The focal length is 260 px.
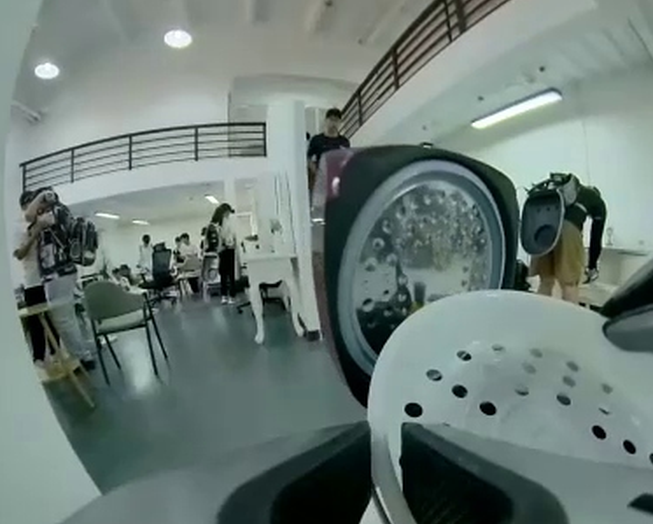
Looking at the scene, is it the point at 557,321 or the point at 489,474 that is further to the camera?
the point at 557,321

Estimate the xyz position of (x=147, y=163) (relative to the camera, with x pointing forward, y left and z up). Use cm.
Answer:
(482.7, 352.8, 195.9)

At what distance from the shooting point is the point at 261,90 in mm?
5208

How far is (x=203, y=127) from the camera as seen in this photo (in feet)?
16.534

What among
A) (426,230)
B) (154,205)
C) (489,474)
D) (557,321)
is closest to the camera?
(489,474)

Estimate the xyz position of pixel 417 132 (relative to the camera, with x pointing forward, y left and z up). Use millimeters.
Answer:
(3684, -1296, 1997)

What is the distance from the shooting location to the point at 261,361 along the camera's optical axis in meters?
2.029

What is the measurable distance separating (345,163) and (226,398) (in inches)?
71.48

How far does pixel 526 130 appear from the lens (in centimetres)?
253.5

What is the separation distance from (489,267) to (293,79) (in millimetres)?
6396

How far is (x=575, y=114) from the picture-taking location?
1.917 meters

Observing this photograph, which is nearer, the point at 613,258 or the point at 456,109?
the point at 613,258

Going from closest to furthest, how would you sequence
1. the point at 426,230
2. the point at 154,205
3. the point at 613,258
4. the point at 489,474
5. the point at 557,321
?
the point at 489,474, the point at 557,321, the point at 426,230, the point at 613,258, the point at 154,205

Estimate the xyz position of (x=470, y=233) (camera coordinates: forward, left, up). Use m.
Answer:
(0.256, -0.151, 0.033)

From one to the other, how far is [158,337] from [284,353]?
1.141m

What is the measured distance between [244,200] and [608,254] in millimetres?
5713

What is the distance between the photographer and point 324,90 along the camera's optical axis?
17.805ft

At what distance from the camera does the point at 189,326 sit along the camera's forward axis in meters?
2.975

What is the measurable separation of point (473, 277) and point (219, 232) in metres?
4.237

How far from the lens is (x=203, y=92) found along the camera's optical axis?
4.885m

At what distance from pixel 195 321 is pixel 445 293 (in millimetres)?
3425

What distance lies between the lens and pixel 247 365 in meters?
1.995

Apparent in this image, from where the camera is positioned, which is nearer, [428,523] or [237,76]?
[428,523]
